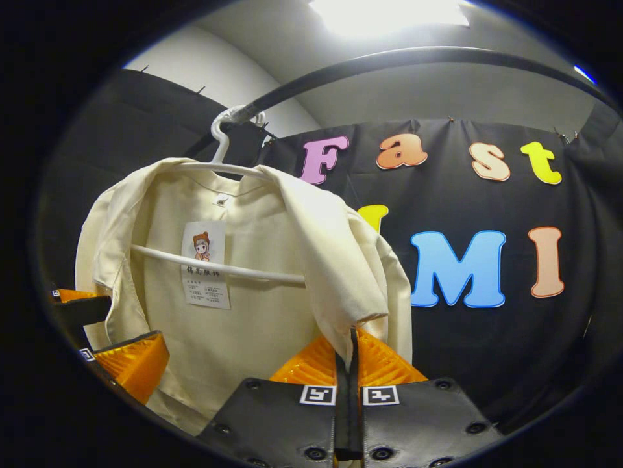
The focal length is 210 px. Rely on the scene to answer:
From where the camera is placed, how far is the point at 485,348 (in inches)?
16.28

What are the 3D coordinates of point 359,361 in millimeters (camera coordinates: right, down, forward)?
(23, 77, 90)

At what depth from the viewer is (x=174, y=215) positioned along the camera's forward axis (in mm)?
177

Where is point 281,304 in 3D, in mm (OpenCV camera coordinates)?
(-28, 70, 173)

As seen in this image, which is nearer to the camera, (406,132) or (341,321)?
(341,321)

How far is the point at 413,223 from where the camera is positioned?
0.684 m

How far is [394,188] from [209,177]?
72.3 centimetres

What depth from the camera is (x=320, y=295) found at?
116mm

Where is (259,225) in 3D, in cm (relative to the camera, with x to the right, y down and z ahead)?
(-4.8, -0.9, 18.9)

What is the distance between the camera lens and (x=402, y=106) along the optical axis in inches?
70.74

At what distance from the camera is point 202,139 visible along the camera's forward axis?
0.240 metres

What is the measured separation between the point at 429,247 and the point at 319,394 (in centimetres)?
70.0

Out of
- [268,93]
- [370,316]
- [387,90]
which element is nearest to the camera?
[370,316]

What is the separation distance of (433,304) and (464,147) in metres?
0.747

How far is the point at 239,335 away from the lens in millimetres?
170

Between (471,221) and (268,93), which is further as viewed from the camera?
(471,221)

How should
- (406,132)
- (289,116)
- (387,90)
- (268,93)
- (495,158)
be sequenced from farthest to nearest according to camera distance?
(289,116), (387,90), (406,132), (495,158), (268,93)

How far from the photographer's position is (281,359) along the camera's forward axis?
0.520ft

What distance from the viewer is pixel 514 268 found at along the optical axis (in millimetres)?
436

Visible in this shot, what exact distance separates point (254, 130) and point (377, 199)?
3.328 ft

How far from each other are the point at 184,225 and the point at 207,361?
0.512ft

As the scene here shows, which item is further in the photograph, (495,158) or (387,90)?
(387,90)

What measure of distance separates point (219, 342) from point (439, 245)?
2.294 feet
